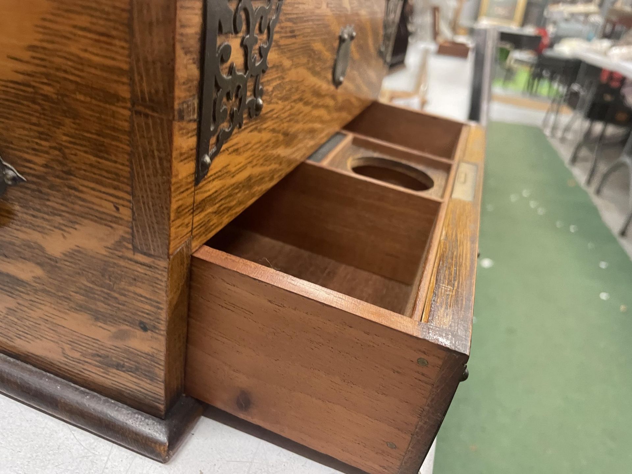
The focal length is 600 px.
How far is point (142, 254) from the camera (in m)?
0.239
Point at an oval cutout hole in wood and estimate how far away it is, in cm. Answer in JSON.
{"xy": [392, 172], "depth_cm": 42.2}
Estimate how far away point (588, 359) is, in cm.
45.7
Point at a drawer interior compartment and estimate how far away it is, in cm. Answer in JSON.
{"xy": [337, 234], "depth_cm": 37.0}
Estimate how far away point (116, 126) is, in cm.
22.2
